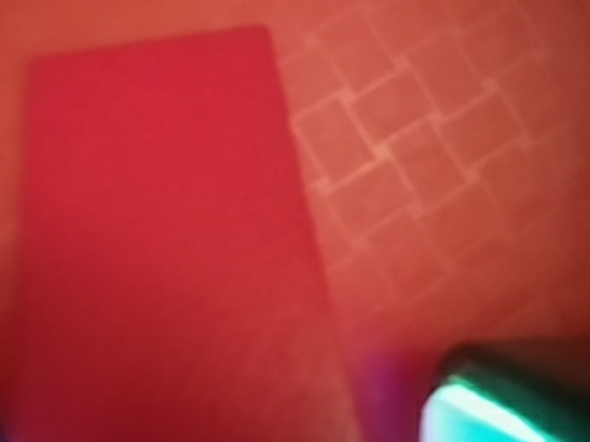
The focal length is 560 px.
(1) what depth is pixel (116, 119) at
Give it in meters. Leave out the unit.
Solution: 0.062
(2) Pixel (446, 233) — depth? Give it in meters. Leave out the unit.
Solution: 0.072
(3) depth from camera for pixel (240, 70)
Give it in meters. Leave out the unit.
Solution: 0.065
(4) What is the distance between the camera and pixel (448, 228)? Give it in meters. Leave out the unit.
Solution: 0.072
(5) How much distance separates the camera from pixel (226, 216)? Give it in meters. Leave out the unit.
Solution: 0.058
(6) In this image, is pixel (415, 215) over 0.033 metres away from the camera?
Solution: Yes
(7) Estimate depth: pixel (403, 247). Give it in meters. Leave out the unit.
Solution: 0.071
